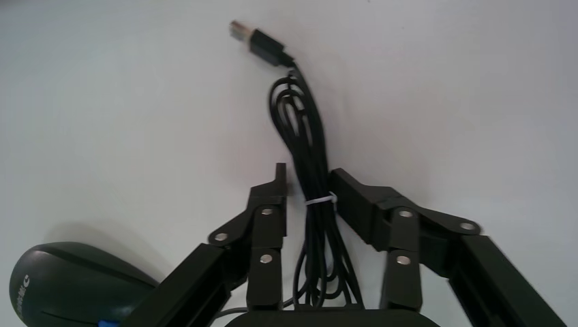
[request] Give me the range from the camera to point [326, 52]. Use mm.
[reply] roughly 163 millimeters
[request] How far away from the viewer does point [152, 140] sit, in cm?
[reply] roughly 19.7 centimeters
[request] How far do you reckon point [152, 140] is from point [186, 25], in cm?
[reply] roughly 7.7 centimeters
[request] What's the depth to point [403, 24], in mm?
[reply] roughly 152 millimeters
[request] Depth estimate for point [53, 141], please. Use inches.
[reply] roughly 8.6 inches
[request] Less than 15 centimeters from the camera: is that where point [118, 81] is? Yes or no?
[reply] no
